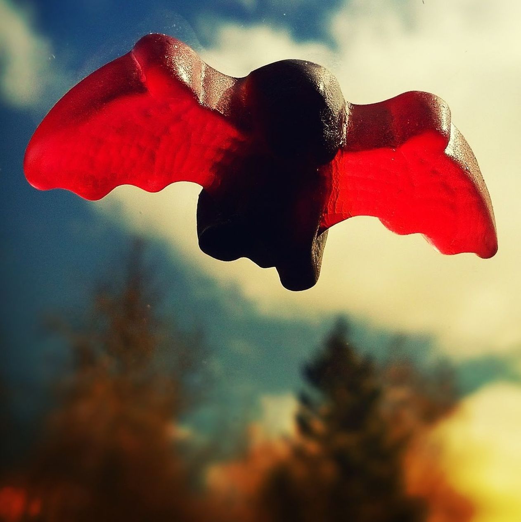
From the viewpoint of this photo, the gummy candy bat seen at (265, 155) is 3 inches away.
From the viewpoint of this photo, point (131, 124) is 3 inches away.
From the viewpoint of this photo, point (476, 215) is 3 inches away.
